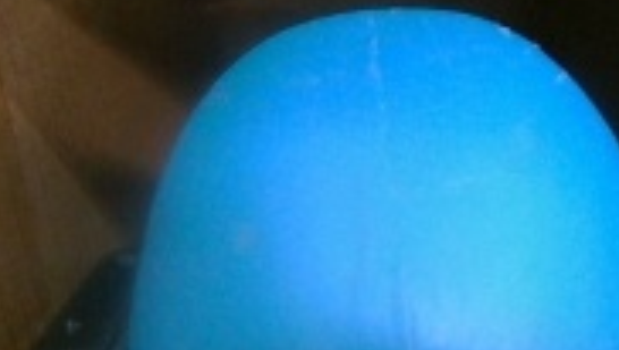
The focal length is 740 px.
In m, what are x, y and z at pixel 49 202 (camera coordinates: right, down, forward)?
(-0.031, 0.003, 0.087)

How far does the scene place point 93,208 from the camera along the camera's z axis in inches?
4.21

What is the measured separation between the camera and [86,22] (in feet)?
0.393

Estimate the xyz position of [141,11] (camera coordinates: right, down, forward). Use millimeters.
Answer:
(-34, -32, 151)

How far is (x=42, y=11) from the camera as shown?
0.104 metres

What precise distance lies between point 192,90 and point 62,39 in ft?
0.237

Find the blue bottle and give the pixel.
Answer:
(420,348)

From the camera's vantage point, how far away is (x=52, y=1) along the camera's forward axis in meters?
0.108

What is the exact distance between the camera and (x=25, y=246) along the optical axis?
7.4 centimetres

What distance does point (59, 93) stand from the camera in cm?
10.5

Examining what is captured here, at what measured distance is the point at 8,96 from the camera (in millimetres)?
90

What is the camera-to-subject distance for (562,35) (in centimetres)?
18.1
